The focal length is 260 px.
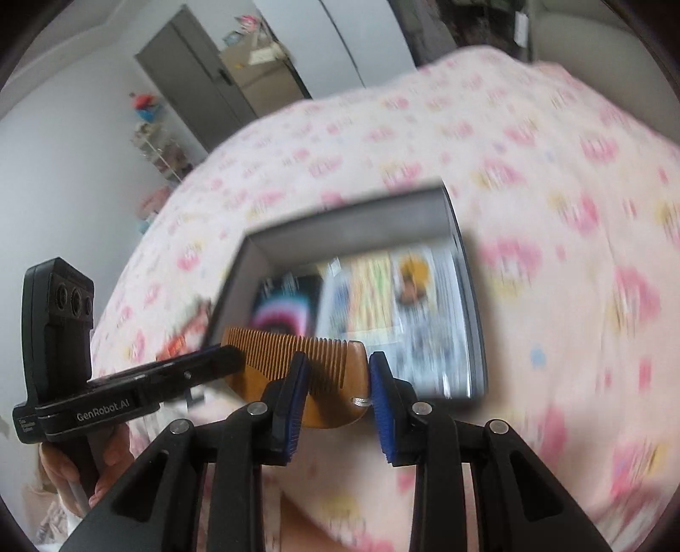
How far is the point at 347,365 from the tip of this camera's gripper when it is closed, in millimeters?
5

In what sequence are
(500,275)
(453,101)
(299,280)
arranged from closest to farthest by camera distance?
(500,275) → (299,280) → (453,101)

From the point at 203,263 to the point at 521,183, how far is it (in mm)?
664

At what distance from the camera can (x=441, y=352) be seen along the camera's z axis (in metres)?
0.226

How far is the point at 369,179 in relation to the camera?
481 mm

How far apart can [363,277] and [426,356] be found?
129mm

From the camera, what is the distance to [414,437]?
0.228 ft

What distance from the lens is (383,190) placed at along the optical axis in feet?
1.482

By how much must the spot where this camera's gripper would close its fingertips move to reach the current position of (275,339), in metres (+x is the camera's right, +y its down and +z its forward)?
(-0.038, -0.007, 0.024)

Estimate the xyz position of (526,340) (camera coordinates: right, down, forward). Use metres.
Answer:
(0.197, 0.053, 0.217)

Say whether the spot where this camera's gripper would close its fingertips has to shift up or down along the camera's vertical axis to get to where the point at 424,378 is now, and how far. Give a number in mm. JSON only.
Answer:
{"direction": "down", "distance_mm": 44}

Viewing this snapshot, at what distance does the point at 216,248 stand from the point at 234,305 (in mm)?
297

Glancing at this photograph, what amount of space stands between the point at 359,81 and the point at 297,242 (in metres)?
1.667

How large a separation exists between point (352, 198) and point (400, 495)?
0.459 m

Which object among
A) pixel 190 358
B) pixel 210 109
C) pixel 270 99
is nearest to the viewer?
pixel 190 358

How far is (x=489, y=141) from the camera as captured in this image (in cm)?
40.0

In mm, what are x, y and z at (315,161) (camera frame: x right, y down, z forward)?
(-54, -325, 610)

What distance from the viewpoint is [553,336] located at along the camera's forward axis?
202 millimetres

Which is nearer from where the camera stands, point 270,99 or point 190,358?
point 190,358

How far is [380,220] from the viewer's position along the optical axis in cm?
33.1

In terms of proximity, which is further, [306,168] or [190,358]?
[306,168]

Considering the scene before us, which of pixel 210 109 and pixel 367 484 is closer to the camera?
pixel 367 484

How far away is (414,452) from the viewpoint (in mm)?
65

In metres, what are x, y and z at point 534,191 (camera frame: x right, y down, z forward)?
(0.309, -0.153, 0.302)

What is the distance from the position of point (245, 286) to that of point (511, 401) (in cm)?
36.1

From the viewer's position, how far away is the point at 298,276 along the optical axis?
0.367 m

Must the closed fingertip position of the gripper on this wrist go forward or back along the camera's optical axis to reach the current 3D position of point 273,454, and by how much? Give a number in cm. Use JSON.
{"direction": "back", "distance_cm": 6.4}
